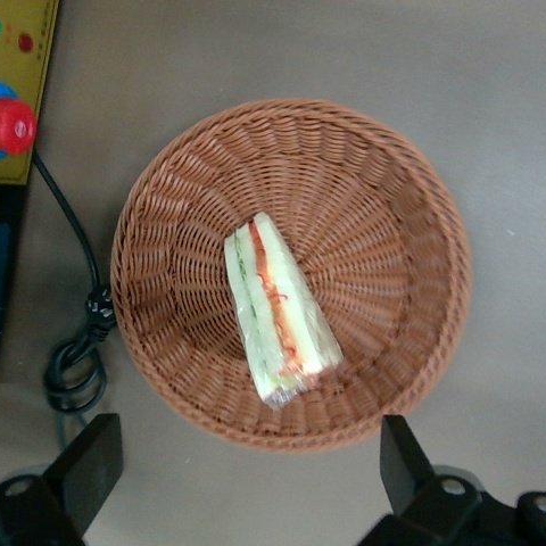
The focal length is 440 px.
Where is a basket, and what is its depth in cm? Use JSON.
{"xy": [398, 229], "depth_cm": 38.7}
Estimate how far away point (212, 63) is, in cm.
38.5
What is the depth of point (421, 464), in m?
0.115
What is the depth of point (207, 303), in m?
0.409
